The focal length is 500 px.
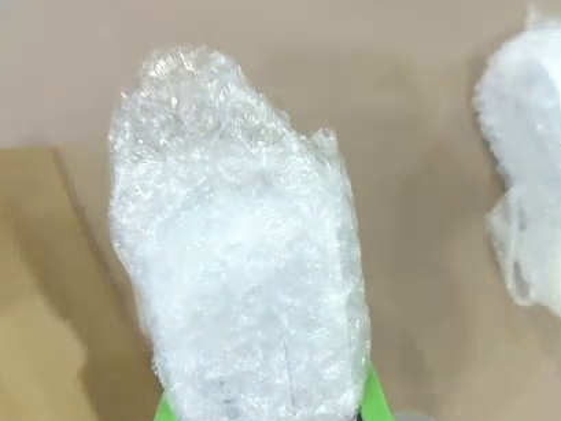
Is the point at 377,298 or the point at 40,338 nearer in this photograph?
the point at 377,298

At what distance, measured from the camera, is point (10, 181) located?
25.8 centimetres

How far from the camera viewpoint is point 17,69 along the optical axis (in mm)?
312

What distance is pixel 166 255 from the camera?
0.362 feet

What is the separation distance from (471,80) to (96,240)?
261mm

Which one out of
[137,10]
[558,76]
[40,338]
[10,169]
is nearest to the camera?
[558,76]

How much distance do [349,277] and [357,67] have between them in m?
0.200

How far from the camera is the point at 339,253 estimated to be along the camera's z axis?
11.1 centimetres

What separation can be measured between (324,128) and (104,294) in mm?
177

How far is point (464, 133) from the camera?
282mm

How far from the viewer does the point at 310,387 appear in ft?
0.379

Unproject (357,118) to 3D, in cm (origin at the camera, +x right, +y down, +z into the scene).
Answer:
(4.5, -5.5, 28.9)

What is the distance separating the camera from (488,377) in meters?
0.299

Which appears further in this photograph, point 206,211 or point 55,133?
point 55,133

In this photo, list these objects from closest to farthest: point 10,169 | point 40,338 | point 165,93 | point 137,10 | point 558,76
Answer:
point 165,93
point 558,76
point 10,169
point 137,10
point 40,338

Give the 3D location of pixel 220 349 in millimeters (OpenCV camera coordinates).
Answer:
(-14, 33, 114)

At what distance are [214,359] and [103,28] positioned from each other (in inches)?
10.36

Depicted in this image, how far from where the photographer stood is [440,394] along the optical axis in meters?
0.305

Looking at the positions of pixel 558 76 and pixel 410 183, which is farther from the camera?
pixel 410 183

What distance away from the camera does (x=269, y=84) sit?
0.293 m

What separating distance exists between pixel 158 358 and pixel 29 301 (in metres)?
0.266

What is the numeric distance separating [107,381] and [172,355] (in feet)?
0.604

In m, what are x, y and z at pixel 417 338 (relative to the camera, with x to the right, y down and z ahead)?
(0.088, 0.080, 0.303)
